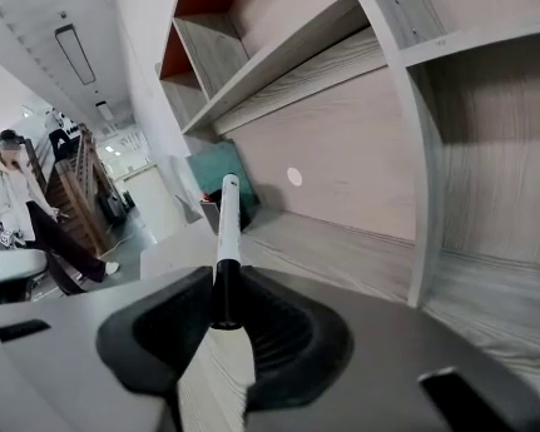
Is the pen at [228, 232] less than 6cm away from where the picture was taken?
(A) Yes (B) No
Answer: B
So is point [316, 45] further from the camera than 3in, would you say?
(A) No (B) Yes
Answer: B
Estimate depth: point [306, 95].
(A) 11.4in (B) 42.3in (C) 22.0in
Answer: A
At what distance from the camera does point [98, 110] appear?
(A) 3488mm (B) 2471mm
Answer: B
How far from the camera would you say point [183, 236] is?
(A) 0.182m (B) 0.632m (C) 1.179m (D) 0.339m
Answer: B
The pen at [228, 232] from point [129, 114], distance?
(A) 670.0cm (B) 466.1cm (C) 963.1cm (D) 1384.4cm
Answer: B
